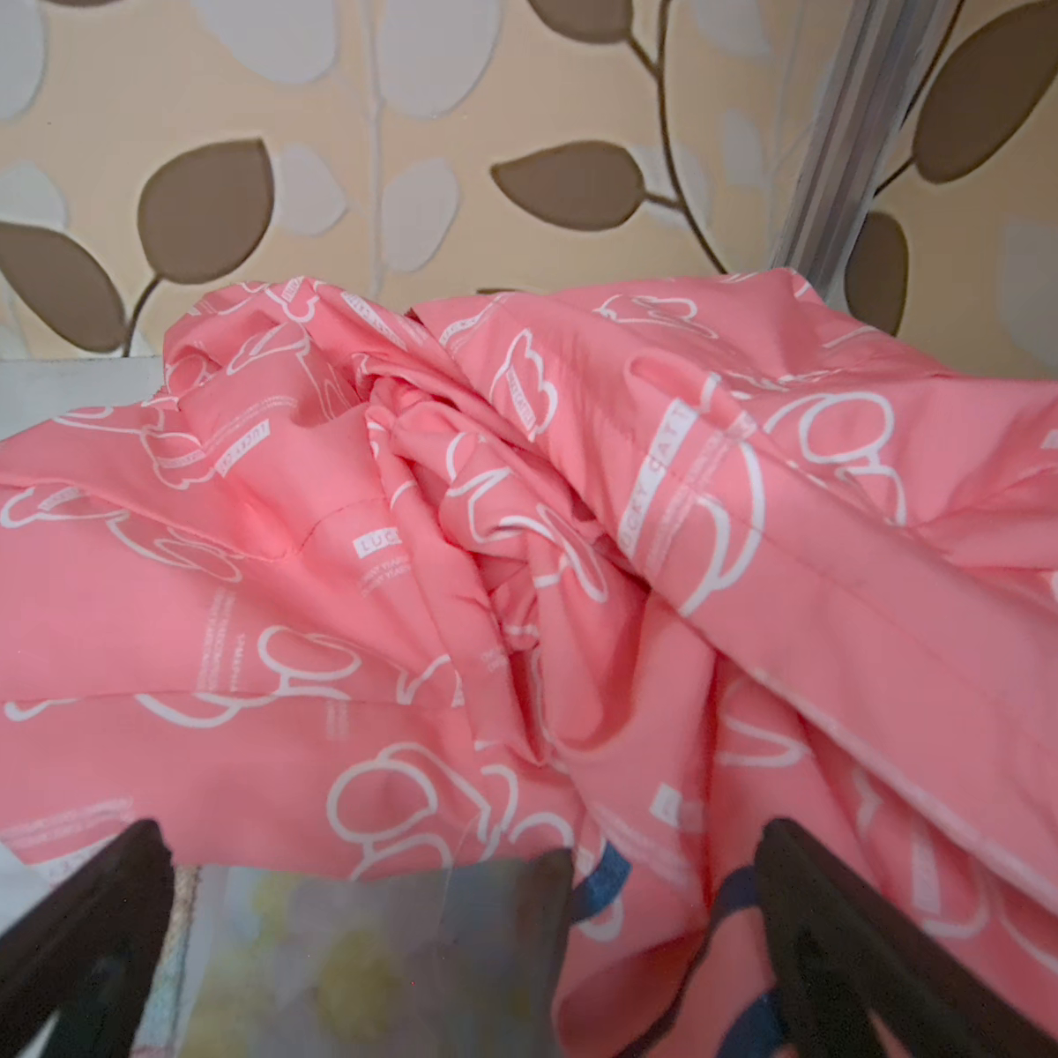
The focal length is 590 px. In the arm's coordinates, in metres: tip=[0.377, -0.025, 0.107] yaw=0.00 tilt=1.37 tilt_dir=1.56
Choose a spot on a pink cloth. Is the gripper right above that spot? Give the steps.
Pink cloth: at (623, 570)
Going straight down, the gripper lands at: (445, 1033)
Gap right in the picture ~ 0.044 m
Gap up in the picture ~ 0.069 m
Picture right, in the arm's axes = (cos(yaw), sin(yaw)) = (cos(0.00), sin(0.00)) = (1.000, 0.000)
Picture up, in the arm's axes = (-sin(yaw), cos(yaw)) = (0.000, 1.000)
Move = gap right * picture right + gap up * picture up = 0.044 * (1.000, 0.000) + 0.069 * (0.000, 1.000) = (0.044, 0.069) m
Goal = tip + move = (0.377, -0.025) + (0.044, 0.069) = (0.421, 0.044) m
Length of the move = sqrt(0.044**2 + 0.069**2) = 0.082 m
Lined up (within 0.02 m)? 0.082 >= 0.02, so no
